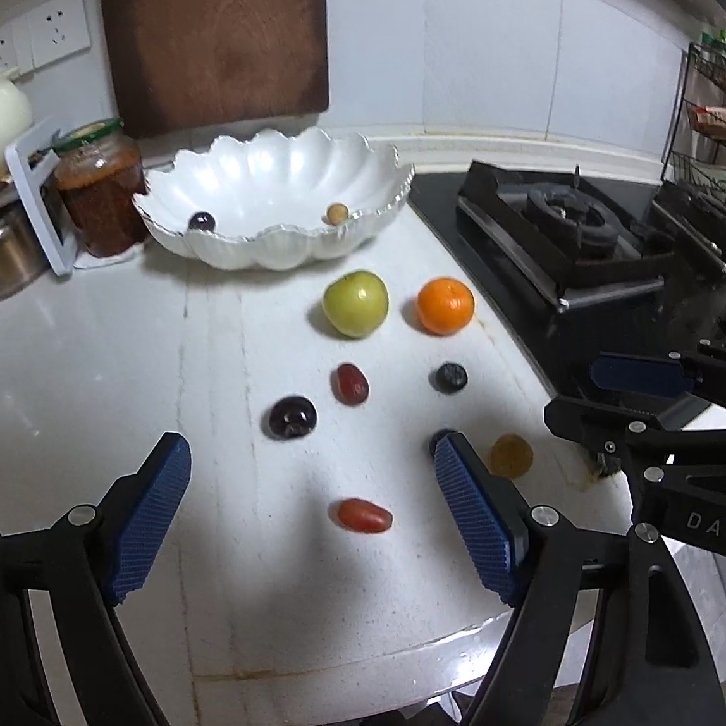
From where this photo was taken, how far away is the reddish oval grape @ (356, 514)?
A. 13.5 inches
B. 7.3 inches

B

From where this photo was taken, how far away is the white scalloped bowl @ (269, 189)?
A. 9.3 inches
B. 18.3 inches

B

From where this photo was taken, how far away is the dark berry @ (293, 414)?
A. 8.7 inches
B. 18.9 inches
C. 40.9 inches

A

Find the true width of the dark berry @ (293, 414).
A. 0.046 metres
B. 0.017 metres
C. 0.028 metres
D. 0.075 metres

C

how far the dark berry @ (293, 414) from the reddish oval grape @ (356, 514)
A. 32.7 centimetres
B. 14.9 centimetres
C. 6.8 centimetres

C

